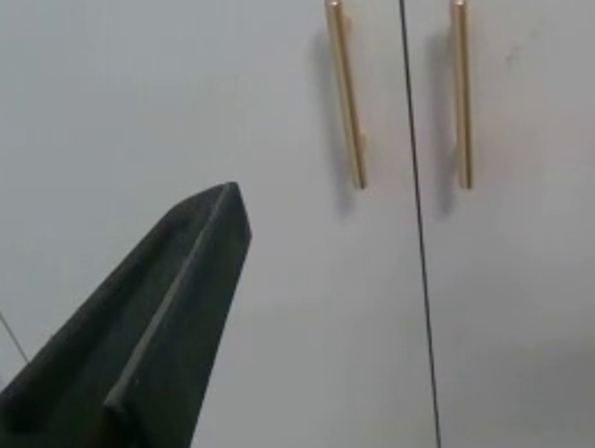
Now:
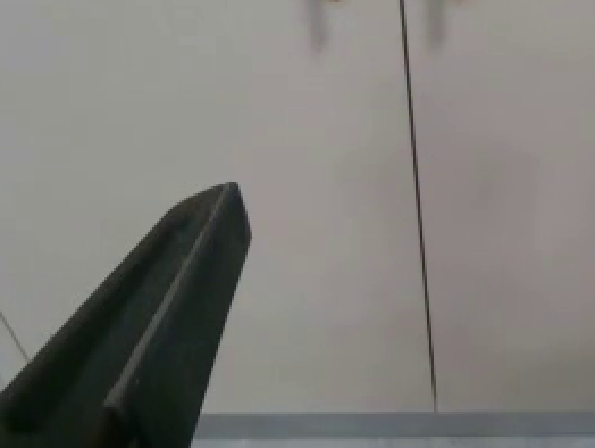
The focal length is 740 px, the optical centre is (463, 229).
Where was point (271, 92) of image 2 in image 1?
[302, 246]
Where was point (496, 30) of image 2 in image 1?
[497, 201]
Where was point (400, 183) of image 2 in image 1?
[413, 314]
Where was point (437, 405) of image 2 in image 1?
out of view
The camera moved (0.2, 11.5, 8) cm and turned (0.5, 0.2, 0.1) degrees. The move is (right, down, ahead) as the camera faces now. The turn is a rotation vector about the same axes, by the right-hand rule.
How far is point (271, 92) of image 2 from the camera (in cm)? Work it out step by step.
Same point in image 1: (302, 246)
Lens distortion: small
Without the rotation = (302, 246) rotated by (-0.5, -0.2, -0.1) degrees = (299, 253)
Parallax in y = 253 − 92 = 161 px
Pixels from centre = 253 − 229 = 24 px
Depth = (focal length × move down − pixels from centre × move ahead) ÷ parallax = (740 × 11.5 − 24 × 8) ÷ 161 = (8510 − 192) ÷ 161 = 8318 ÷ 161 = 51.7 cm
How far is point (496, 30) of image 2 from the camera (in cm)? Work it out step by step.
Same point in image 1: (497, 201)
Lens distortion: small
Without the rotation = (497, 201) rotated by (-0.5, -0.2, -0.1) degrees = (494, 207)
Parallax in y = 207 − 30 = 177 px
Pixels from centre = 207 − 229 = -22 px
Depth = (focal length × move down − pixels from centre × move ahead) ÷ parallax = (740 × 11.5 − (-22) × 8) ÷ 177 = (8510 − (-176)) ÷ 177 = 8686 ÷ 177 = 49.1 cm
